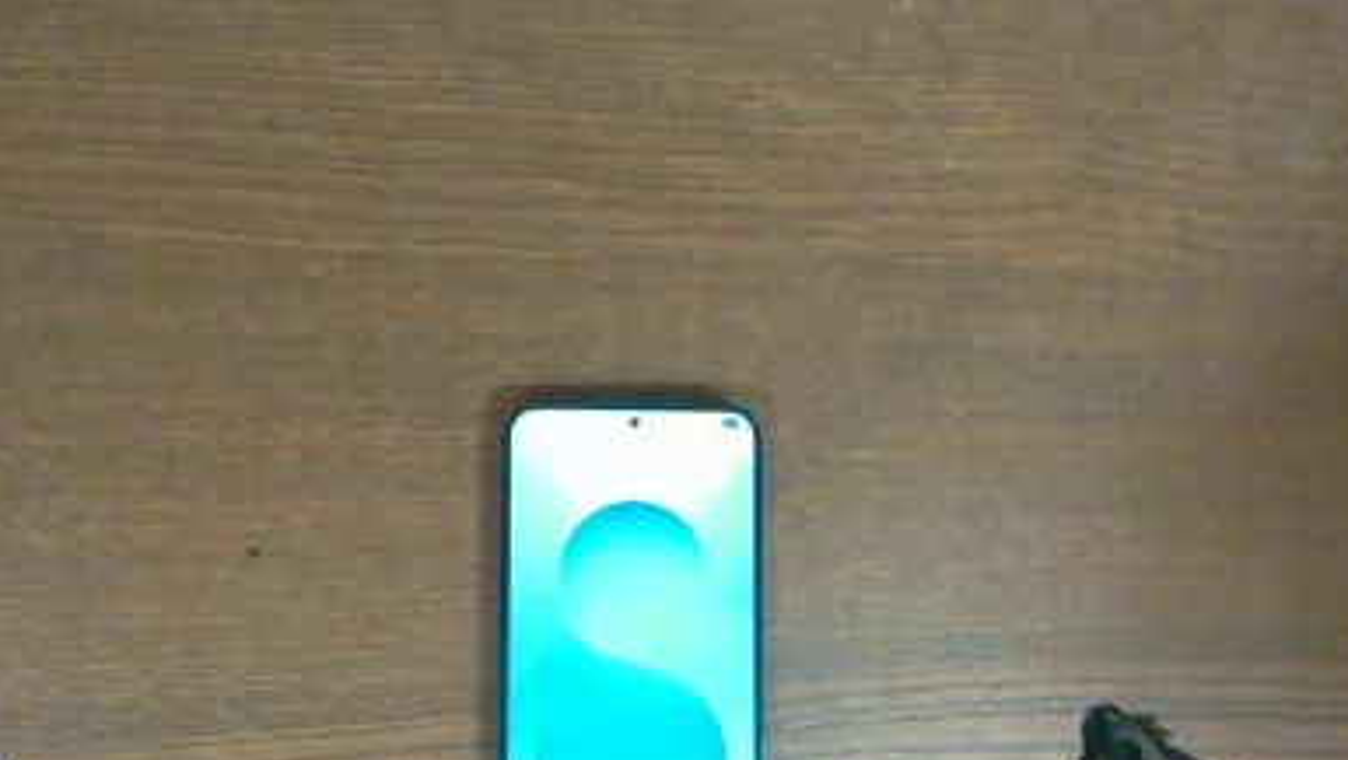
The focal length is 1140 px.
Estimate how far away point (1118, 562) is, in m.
0.36
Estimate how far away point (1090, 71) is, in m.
0.37
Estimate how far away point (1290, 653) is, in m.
0.36
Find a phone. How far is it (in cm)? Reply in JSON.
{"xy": [635, 478], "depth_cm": 33.1}
